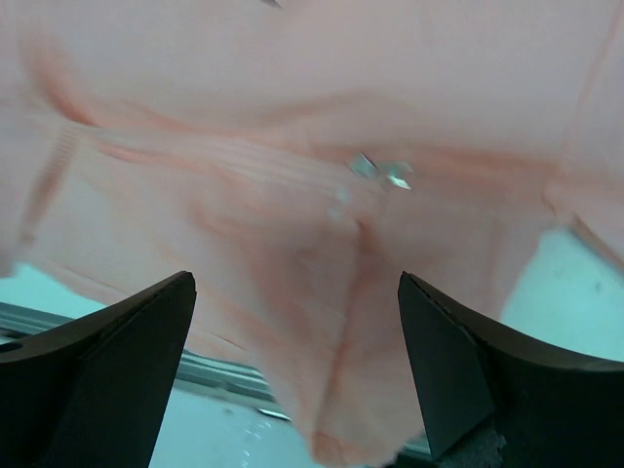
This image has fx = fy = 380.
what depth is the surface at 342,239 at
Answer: 223 mm.
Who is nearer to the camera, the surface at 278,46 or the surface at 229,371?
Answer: The surface at 278,46.
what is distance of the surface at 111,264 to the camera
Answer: 267 mm.
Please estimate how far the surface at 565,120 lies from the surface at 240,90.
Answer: 159 mm.
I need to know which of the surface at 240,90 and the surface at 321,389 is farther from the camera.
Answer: The surface at 321,389.
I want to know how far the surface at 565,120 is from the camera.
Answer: 176 mm.
